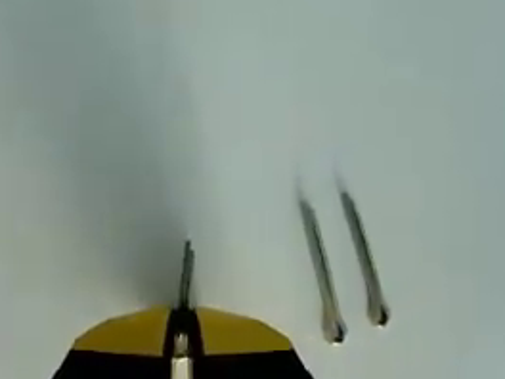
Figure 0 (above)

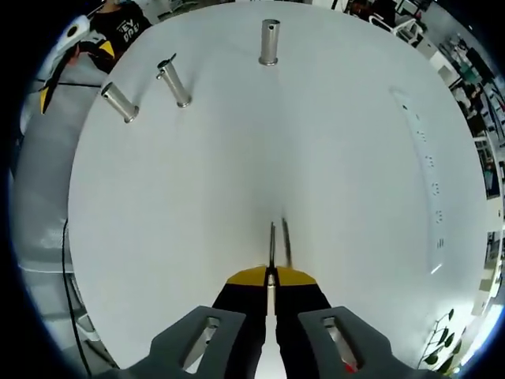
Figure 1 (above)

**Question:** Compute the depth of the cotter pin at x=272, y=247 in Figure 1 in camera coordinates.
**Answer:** 14.4 cm

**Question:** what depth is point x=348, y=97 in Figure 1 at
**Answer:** 17.7 cm

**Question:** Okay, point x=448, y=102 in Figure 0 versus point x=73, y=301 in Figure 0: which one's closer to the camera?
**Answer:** point x=73, y=301 in Figure 0

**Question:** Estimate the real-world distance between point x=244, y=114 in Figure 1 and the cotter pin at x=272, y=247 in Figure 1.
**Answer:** 13.8 cm

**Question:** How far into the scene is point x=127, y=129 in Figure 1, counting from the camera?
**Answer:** 16.3 cm

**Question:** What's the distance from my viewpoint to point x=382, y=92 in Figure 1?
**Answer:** 18.6 cm

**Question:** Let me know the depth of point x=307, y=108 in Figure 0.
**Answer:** 15.6 cm

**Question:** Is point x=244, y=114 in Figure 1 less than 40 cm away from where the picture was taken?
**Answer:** yes

